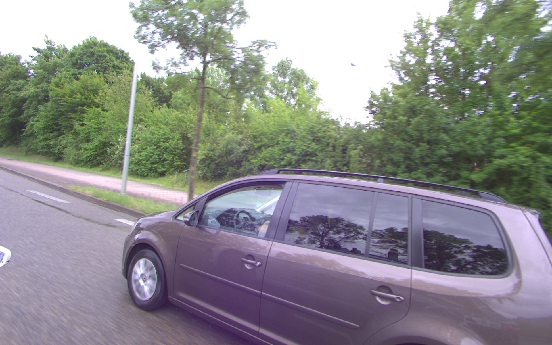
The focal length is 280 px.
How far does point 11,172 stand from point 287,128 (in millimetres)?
16722

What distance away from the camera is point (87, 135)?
92.0 feet

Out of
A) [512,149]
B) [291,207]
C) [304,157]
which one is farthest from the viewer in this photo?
[304,157]

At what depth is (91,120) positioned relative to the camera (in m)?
28.0

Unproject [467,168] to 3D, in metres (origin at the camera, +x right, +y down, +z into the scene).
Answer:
(7.25, -0.43, 10.84)

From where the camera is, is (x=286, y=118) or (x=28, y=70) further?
(x=28, y=70)

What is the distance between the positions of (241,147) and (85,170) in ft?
51.2

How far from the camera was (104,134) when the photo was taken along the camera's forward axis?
26365mm

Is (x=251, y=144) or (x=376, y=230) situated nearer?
(x=376, y=230)

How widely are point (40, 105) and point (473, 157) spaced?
4513 cm

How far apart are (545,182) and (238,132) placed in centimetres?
1618

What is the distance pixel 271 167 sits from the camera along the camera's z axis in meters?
16.3

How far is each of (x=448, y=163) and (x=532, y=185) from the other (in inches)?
103

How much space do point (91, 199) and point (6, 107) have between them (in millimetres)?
39543

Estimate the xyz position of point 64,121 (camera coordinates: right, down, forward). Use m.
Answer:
(-22.42, -5.97, 29.95)

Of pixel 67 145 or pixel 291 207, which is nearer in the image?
pixel 291 207

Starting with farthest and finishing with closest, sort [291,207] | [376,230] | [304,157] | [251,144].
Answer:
[251,144] → [304,157] → [291,207] → [376,230]

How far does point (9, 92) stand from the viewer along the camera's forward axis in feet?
118

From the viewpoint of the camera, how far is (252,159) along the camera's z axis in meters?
17.2

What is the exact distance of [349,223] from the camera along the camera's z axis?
2390 mm

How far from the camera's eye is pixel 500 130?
34.1 ft

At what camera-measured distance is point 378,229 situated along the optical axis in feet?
9.37

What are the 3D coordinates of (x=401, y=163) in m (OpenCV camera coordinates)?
(5.09, -0.65, 11.59)
